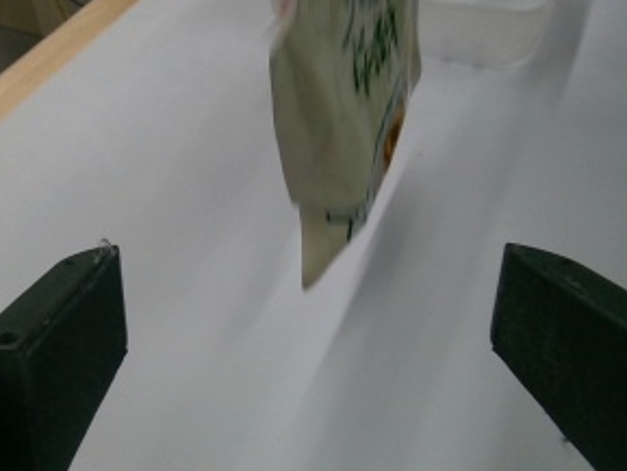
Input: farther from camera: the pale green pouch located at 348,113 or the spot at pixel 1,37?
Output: the spot at pixel 1,37
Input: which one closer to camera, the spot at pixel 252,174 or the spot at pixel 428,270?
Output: the spot at pixel 428,270
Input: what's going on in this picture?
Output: a pale green packet with dark green print is held above a white surface between two dark gripper jaws, with part of a clear or whitish container behind it.
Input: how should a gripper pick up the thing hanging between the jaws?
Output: close the jaws slowly and gently on its sides so it doesn't get crushed or torn.
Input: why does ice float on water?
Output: ice is less dense than liquid water because its molecules spread out when it freezes.
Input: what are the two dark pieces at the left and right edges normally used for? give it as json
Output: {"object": "gripper jaws", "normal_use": "grasping and holding objects"}
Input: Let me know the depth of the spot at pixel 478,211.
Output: 29.5cm
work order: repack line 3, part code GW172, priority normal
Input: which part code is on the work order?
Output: the part code on the work order is GW172.
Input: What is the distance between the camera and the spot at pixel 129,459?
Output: 21.9cm
